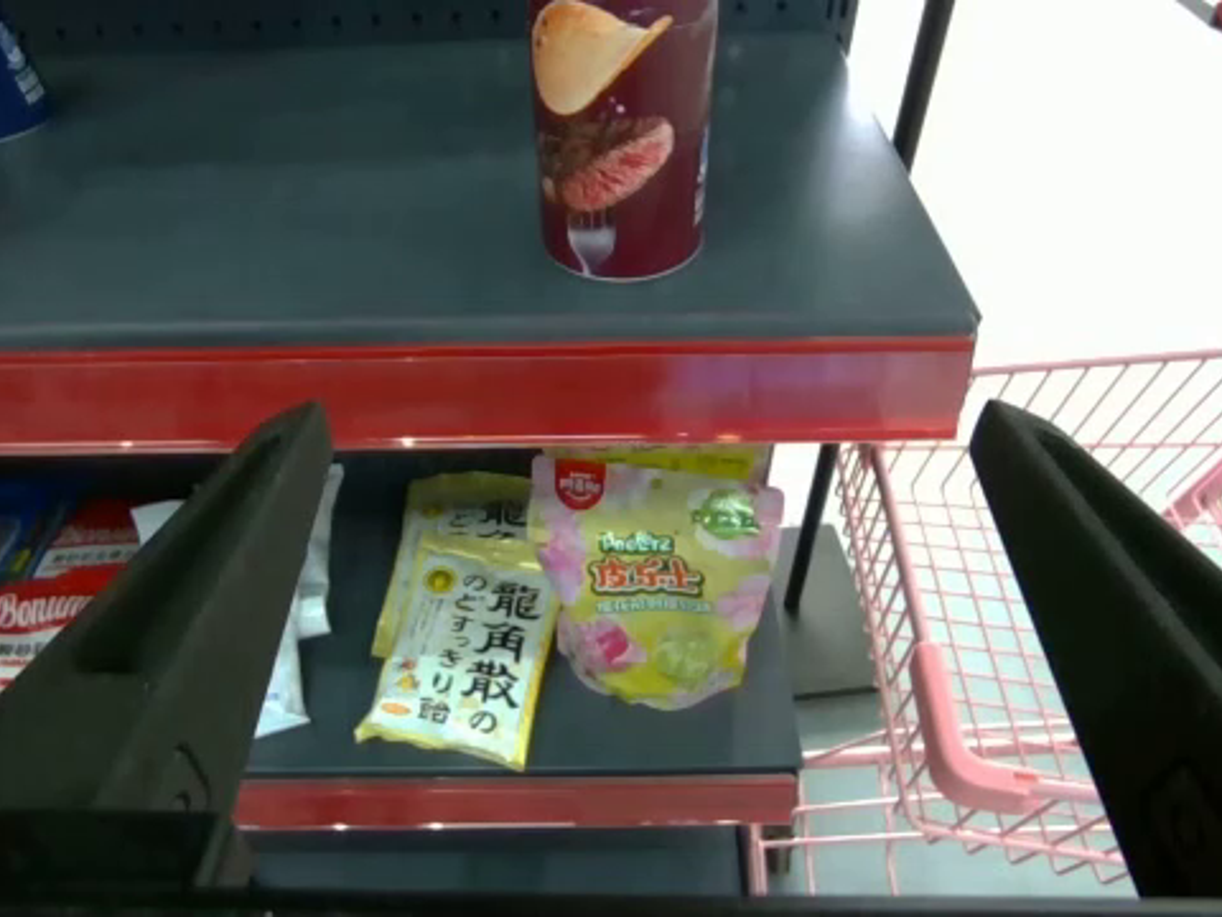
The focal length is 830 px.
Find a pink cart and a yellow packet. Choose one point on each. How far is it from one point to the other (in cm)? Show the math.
Pink cart: at (945, 737), depth ≈ 41.3 cm
Yellow packet: at (472, 640), depth ≈ 66.5 cm
Gap in the image plane ≈ 26.9 cm
Depth gap = 66.5 - 41.3 = 25.2 cm
Distance = √(gap in the image plane² + depth gap²) = √(26.9² + 25.2²) = 36.9 cm
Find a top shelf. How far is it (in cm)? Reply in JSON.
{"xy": [332, 230], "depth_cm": 35.9}
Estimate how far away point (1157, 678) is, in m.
0.084
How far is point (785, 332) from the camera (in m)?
0.303
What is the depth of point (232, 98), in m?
0.468
